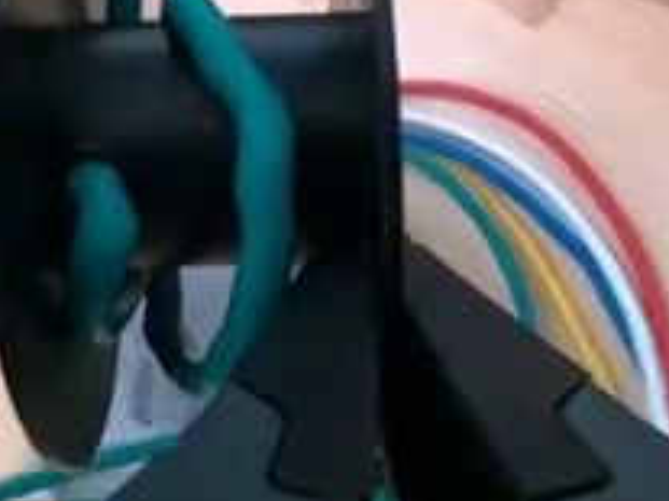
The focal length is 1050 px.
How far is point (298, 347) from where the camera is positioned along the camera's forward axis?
0.080 meters

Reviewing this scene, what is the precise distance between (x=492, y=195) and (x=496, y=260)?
0.071ft

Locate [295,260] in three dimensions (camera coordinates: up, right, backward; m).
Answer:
(-0.001, -0.004, -0.115)

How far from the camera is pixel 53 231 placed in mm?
114

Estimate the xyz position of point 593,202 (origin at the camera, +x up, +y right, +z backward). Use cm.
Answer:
(1.5, 7.5, -31.2)

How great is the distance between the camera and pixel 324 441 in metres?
0.067

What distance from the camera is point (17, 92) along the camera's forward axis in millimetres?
107

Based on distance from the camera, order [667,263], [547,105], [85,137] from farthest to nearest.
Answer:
[547,105], [667,263], [85,137]

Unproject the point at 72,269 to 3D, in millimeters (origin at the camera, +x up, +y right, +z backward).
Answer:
(-2, -29, -116)

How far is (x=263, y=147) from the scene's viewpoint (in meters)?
0.110

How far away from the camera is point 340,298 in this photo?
0.296ft

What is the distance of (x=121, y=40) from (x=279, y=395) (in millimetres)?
61

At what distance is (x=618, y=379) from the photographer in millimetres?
286

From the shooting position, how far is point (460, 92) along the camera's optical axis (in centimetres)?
36.0

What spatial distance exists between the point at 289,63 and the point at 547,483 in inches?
2.50

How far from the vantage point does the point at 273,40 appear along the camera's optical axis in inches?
4.60

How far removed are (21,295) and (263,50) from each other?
0.037m

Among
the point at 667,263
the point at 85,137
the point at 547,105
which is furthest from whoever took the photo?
the point at 547,105

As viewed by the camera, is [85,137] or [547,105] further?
[547,105]

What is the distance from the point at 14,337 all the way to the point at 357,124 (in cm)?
4.2

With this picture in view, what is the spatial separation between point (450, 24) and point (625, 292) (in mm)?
135
